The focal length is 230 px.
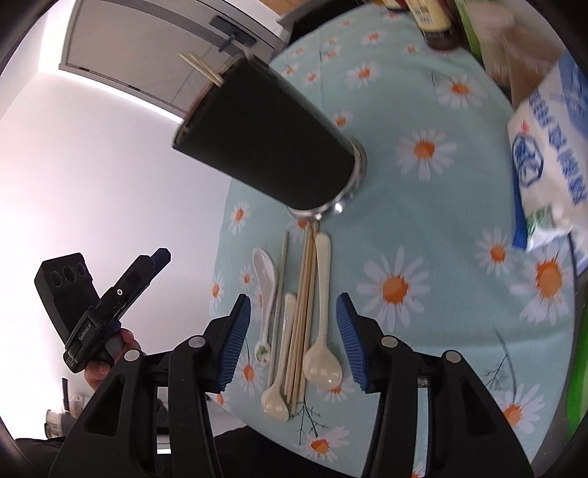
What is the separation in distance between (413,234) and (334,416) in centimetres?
18.1

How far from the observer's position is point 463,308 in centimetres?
12.4

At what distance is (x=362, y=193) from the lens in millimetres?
215

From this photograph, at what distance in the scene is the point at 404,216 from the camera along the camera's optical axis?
17.8cm

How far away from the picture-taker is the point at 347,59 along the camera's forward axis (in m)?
0.292

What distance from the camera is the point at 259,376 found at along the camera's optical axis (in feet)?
0.796

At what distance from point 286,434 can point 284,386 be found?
0.215 feet

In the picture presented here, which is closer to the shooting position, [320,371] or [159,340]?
[320,371]

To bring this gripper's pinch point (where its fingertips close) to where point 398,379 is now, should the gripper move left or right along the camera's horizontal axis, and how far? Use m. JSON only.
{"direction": "right", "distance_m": 0.032}

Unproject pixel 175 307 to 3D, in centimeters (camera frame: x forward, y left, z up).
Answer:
(129.6, 76.3, -41.2)

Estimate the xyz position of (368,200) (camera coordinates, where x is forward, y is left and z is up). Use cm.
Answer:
(20.8, -7.5, 4.2)

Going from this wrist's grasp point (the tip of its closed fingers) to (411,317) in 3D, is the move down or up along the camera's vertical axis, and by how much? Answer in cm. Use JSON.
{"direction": "down", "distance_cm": 2.1}

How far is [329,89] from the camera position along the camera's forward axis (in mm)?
299

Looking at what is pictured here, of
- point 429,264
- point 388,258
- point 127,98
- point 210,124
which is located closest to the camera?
point 210,124

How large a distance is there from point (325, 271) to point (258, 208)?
165mm

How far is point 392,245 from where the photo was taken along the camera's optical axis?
180 mm

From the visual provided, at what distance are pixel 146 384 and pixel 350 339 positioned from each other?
0.085m

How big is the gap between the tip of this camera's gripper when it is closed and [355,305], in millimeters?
84

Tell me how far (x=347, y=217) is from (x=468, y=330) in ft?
0.507

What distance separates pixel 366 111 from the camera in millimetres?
236

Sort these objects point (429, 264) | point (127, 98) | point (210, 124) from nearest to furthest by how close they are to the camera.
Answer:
point (210, 124) < point (429, 264) < point (127, 98)

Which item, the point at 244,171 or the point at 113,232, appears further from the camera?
the point at 113,232

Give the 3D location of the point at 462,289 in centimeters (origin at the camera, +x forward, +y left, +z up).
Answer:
(12.9, -12.6, -3.3)

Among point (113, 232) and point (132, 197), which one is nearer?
point (113, 232)

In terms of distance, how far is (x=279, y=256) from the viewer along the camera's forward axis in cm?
27.6

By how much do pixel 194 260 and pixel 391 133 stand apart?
4.855ft

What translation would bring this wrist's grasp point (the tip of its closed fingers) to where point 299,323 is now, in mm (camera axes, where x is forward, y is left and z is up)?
(92, -7, -44)
